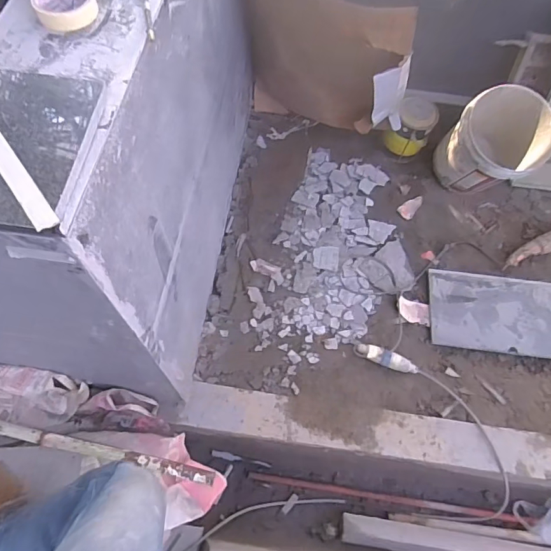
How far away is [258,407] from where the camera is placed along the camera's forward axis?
1.33 metres

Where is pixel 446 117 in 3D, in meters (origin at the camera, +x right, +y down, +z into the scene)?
(0.599, -0.554, 1.563)

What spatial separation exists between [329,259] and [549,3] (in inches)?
38.77

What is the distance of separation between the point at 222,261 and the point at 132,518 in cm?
96.0

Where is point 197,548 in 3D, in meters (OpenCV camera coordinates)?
(-0.231, 0.810, 1.322)

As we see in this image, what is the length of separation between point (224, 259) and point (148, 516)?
3.077 ft

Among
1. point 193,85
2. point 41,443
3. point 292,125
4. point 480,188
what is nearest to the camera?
point 193,85

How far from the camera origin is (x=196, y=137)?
1.02 m

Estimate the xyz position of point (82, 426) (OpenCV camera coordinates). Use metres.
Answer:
(-0.531, 0.415, 1.226)

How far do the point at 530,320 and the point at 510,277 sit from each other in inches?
6.38

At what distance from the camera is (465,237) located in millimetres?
1560

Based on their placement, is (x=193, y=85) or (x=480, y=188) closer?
(x=193, y=85)

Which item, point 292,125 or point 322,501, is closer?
point 322,501

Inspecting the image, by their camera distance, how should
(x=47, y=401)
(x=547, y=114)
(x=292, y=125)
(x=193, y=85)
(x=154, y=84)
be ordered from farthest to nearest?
(x=292, y=125) > (x=547, y=114) > (x=47, y=401) > (x=193, y=85) > (x=154, y=84)

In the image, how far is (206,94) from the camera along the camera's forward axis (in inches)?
39.35

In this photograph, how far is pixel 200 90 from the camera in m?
0.95

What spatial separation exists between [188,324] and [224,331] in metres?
0.23

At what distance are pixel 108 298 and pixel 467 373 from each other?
114.9 cm

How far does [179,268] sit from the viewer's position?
1006 millimetres

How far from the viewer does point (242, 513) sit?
1.39 meters

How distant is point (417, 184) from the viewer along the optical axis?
1638 mm

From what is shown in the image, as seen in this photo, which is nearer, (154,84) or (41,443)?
(154,84)

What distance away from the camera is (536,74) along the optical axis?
142.6 centimetres
